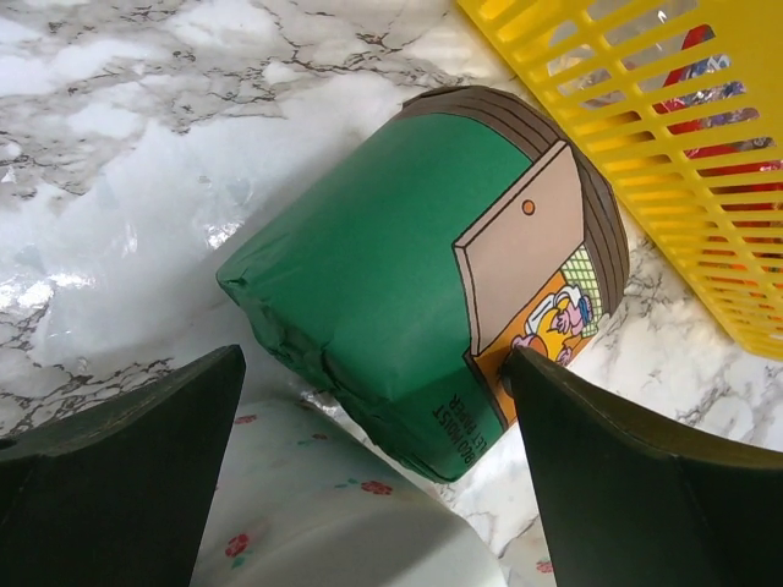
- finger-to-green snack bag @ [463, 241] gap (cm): 5
